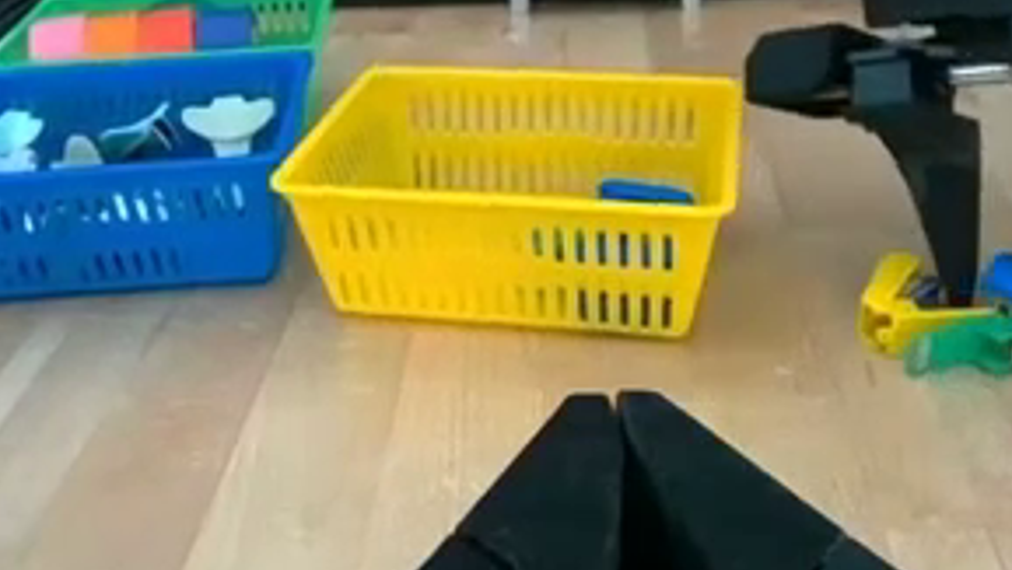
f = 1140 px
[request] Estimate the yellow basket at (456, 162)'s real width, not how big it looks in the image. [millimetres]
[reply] Best guess: 148 millimetres.
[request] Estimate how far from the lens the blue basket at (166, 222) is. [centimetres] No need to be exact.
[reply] The blue basket at (166, 222) sits about 41 centimetres away.
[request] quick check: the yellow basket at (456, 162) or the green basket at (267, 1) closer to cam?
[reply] The yellow basket sits closer.
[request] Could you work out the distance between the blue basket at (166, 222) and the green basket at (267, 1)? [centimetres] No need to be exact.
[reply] The distance is about 21 centimetres.
